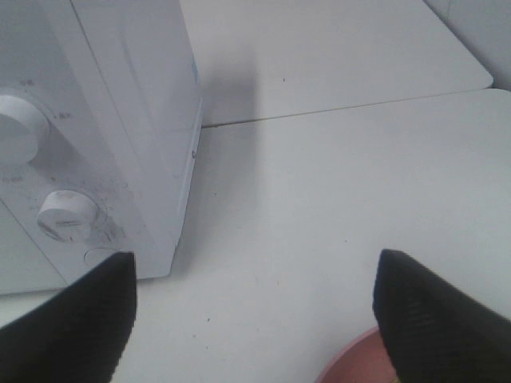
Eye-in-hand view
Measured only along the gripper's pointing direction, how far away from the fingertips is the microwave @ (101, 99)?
0.155 m
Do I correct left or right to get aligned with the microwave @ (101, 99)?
left
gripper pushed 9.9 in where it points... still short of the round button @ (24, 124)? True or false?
false
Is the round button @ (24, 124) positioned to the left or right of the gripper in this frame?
left
